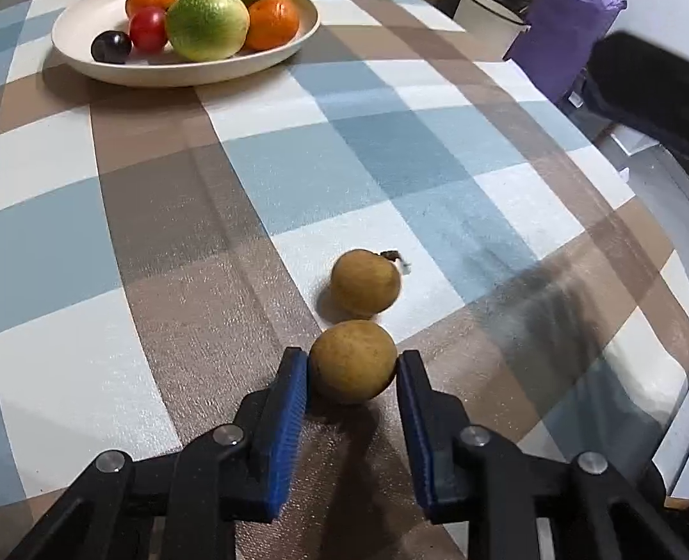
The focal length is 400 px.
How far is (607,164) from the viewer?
30.0cm

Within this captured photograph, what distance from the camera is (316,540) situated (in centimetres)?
11.0

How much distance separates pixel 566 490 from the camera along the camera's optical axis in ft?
0.21

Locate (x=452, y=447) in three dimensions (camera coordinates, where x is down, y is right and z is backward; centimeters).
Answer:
(3.7, 2.4, -7.9)

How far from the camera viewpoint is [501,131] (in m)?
0.26

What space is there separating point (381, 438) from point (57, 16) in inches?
15.88

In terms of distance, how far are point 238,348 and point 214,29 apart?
17.6cm

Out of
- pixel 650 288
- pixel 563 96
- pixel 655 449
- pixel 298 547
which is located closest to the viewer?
pixel 298 547

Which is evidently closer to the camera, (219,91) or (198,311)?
(198,311)

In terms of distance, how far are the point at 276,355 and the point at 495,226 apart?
14.0cm

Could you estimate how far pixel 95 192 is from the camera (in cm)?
15.2

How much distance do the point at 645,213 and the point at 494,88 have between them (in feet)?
0.60

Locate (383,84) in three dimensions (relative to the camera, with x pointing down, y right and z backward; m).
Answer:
(-0.137, 0.027, -0.253)

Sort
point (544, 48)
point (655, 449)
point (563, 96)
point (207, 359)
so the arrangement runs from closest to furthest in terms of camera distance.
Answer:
point (207, 359)
point (655, 449)
point (544, 48)
point (563, 96)

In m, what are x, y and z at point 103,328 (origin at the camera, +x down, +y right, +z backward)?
(0.019, -0.089, -0.126)

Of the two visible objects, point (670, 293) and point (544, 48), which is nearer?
point (670, 293)

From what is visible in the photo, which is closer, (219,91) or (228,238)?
(228,238)

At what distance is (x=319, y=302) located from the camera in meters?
0.16

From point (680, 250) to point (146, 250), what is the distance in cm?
175.2

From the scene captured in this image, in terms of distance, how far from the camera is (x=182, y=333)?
13.5 cm

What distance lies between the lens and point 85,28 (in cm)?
19.8

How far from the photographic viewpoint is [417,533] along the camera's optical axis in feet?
0.39

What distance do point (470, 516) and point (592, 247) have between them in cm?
22.2
